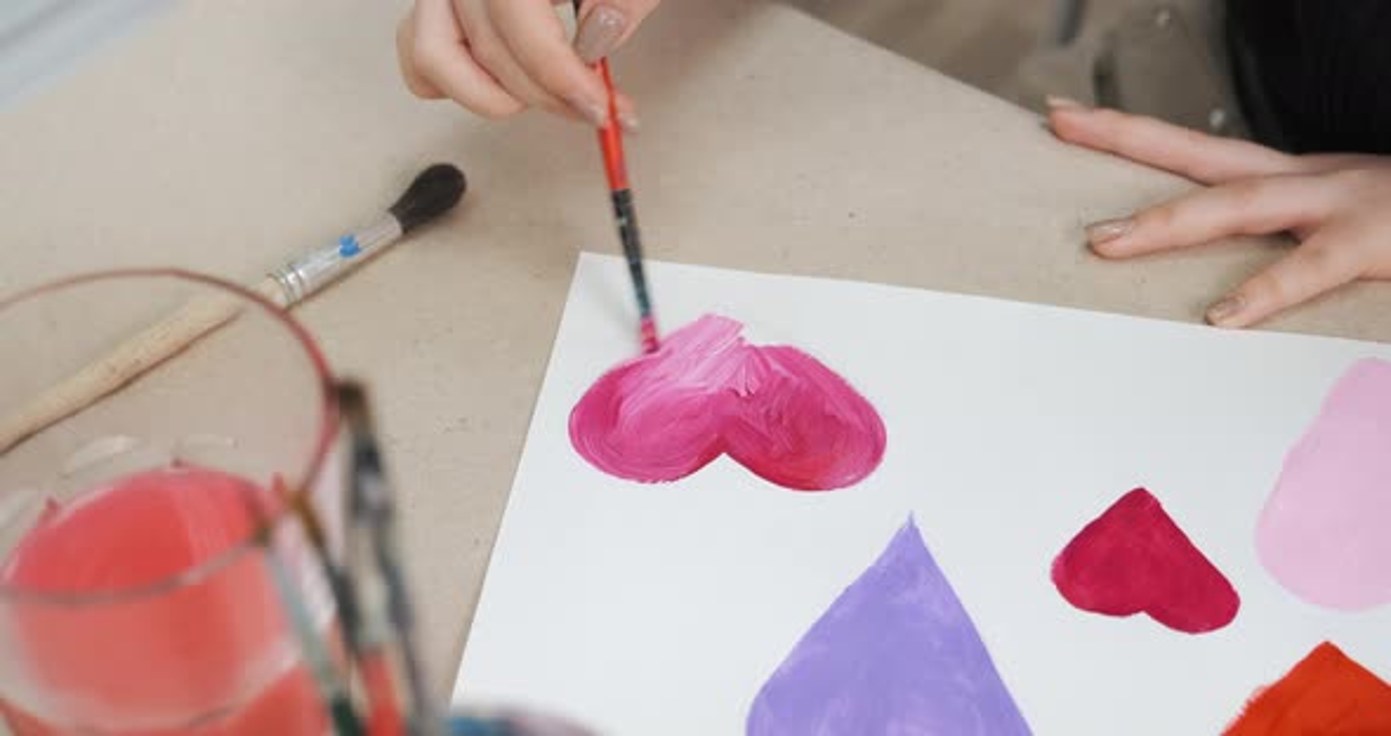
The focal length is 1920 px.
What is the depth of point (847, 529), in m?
0.479
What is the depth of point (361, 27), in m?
0.603
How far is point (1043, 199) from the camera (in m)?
0.556
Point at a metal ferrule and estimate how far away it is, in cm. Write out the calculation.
Position in the image: (333, 260)
Opposite edges: (281, 288), (399, 222)
Size in pixels = √((399 − 281)² + (288 − 222)²) = 135 px
Actual size ≈ 3.7 cm
Depth = focal length × actual size / size in pixels = 1920 × 3.7 / 135 = 52.6 cm
